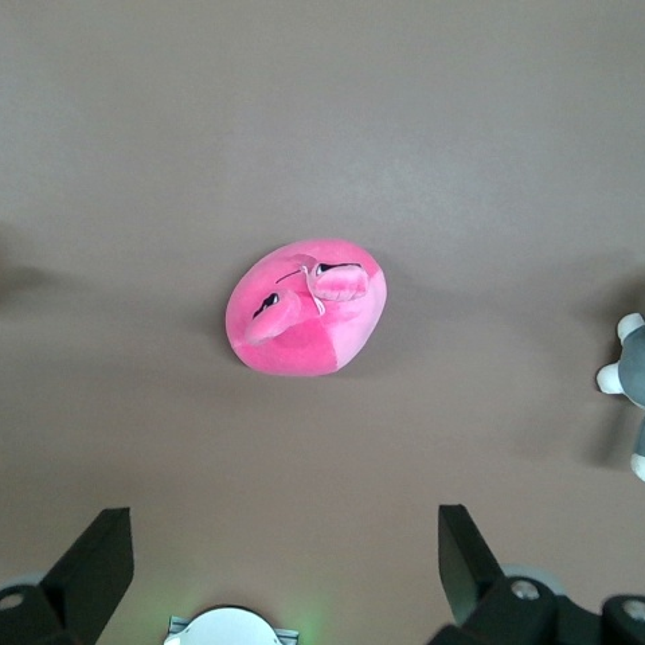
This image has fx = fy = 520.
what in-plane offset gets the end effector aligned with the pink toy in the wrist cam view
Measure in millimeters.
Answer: right by 1, up by 37
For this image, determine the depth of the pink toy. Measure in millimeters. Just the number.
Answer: 516
